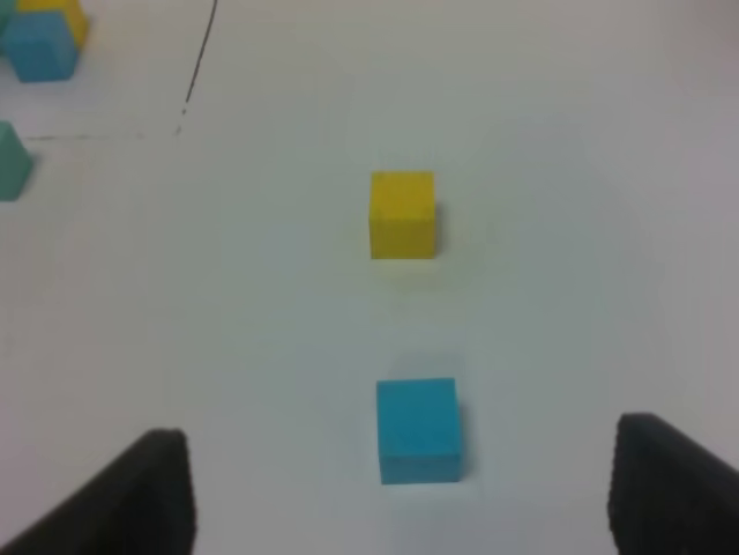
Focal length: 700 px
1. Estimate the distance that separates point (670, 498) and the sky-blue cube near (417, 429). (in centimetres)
The estimated distance from the sky-blue cube near (417, 429) to point (670, 498) is 24.8 centimeters.
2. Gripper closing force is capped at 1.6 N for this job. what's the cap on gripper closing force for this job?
The gripper closing force is capped at 1.6 N.
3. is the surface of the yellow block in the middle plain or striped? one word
Plain
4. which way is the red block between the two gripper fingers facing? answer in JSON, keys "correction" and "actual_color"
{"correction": "the block between the gripper fingers isn't red", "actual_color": "blue"}
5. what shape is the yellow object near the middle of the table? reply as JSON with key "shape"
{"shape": "cube"}
